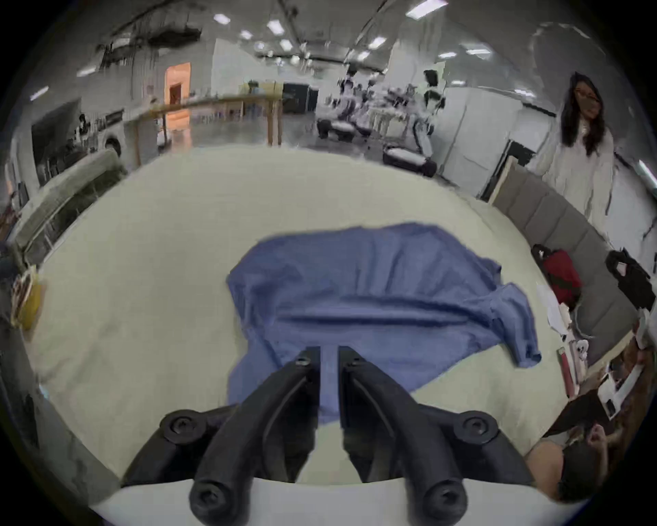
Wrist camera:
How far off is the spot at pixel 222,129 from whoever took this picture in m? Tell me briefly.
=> It's 2.96 metres away.
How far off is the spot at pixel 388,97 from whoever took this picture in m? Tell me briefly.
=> It's 1.76 metres away.
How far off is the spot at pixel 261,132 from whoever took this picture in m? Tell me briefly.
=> It's 2.87 metres away.
